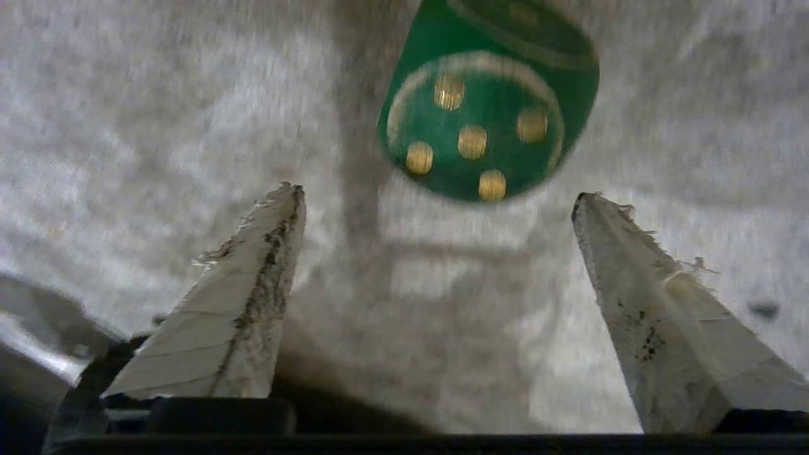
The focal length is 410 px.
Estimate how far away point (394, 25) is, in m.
0.137
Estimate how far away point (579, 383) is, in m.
0.285
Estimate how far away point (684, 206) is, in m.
0.164
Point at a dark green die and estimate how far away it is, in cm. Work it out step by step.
Position in the image: (487, 108)
Edge pixels: (398, 63), (582, 130)
Apparent size = sqrt((582 - 398)**2 + (130 - 63)**2) = 196 px
Physical size ~ 4.9 cm
Depth = focal length * physical size / apparent size = 410 * 4.9 / 196 = 10.3 cm
